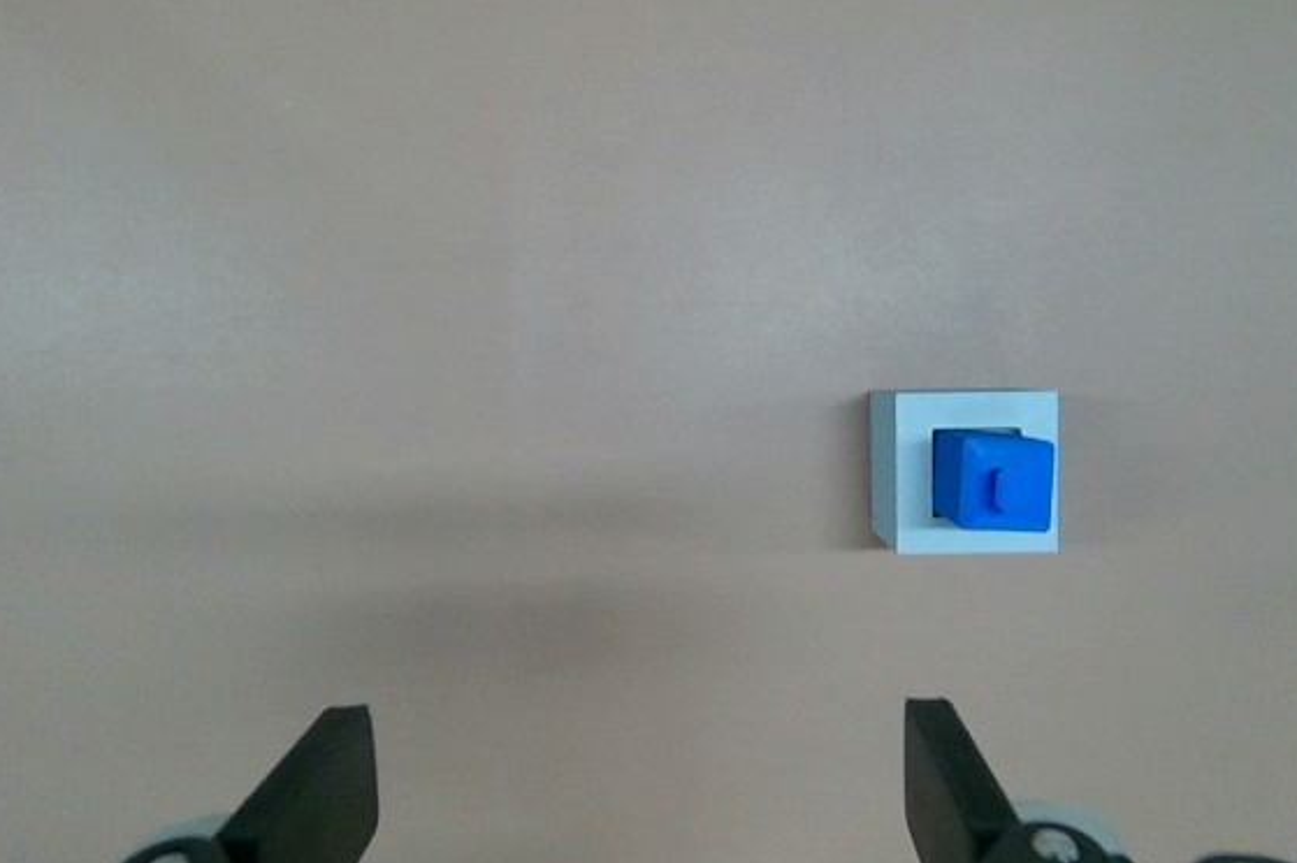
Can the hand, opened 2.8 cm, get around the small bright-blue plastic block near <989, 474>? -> no
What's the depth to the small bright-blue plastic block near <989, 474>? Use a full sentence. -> The distance between the lens and the small bright-blue plastic block near <989, 474> is 45.0 cm.
